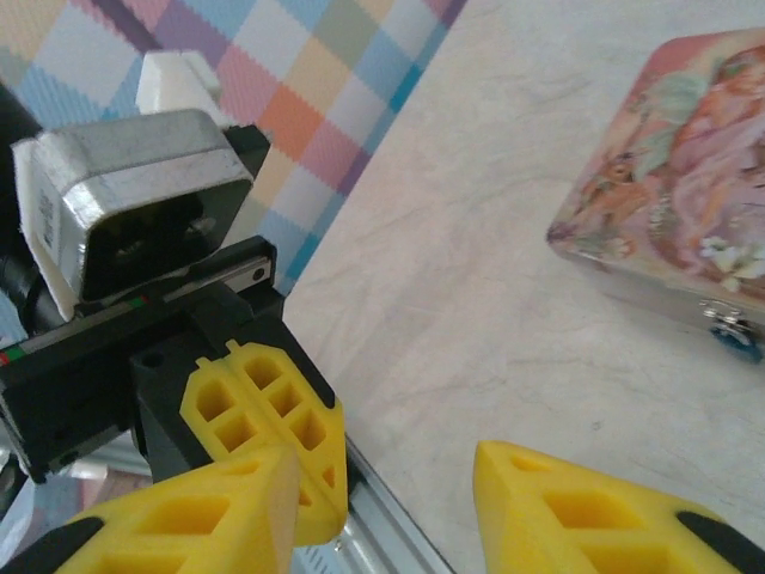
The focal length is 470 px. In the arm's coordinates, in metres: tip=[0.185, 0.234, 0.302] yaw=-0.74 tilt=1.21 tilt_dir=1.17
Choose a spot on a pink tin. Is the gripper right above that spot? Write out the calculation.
Pink tin: pixel (662, 214)
Going straight down, the gripper lands at: (720, 567)
Error right in the picture: about 0.056 m, ignoring height (the point only appears left of the landing spot because of the viewpoint)
Error up in the picture: about 0.181 m
Picture right, in the arm's axes = (cos(yaw), sin(yaw)) = (cos(-0.74), sin(-0.74)) = (0.738, -0.674)
Picture up, in the arm's axes = (-sin(yaw), cos(yaw)) = (0.674, 0.738)
Move = error right * picture right + error up * picture up = 0.056 * (0.738, -0.674) + 0.181 * (0.674, 0.738) = (0.163, 0.096) m
Goal = tip + move = (0.185, 0.234) + (0.163, 0.096) = (0.348, 0.330) m
Distance to move = sqrt(0.163^2 + 0.096^2) = 0.189 m
Lined up (within 0.02 m)? 0.189 >= 0.02, so no
